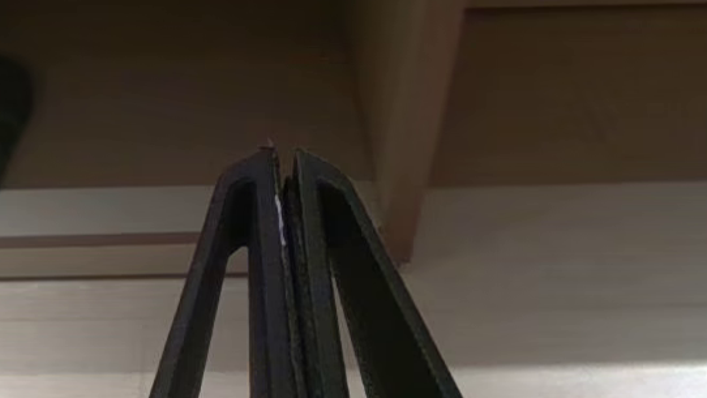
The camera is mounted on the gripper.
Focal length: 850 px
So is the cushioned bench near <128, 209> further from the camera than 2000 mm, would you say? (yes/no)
No

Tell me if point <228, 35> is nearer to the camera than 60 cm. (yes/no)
No

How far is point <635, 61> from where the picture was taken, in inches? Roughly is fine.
Roughly 52 in

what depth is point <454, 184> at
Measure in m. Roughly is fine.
Roughly 1.10 m

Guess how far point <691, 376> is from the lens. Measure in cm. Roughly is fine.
Roughly 93 cm

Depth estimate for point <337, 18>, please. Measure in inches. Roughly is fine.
Roughly 47 in

